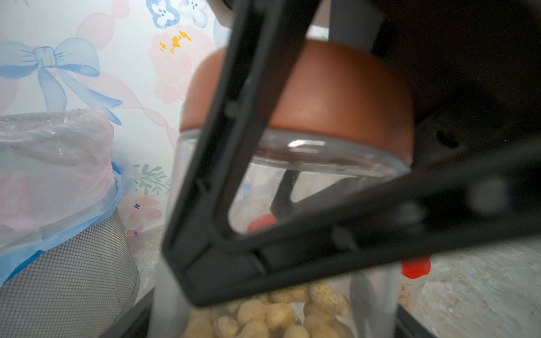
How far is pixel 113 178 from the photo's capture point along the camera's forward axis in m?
0.272

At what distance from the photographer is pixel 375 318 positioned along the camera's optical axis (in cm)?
6.1

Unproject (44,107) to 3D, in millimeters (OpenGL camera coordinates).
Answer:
(-409, 112, -348)

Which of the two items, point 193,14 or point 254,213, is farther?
point 193,14

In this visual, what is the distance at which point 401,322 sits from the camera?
0.063 m

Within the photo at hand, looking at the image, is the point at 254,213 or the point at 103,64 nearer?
the point at 254,213

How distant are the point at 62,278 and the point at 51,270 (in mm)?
18

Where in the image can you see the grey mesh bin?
[59,263]

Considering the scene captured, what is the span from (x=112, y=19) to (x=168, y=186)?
34.8cm

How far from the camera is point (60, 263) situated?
20.9 cm

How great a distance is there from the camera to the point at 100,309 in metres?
0.261

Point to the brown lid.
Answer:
(336, 96)

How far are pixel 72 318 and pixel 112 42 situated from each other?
0.438 meters

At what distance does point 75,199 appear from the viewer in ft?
0.668

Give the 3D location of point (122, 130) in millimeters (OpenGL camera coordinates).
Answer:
(-323, 87, -423)

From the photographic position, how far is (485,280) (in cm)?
33.4

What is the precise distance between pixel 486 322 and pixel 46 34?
32.52 inches

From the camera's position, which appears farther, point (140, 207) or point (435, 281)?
point (140, 207)

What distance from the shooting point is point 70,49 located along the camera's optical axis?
34.6 centimetres
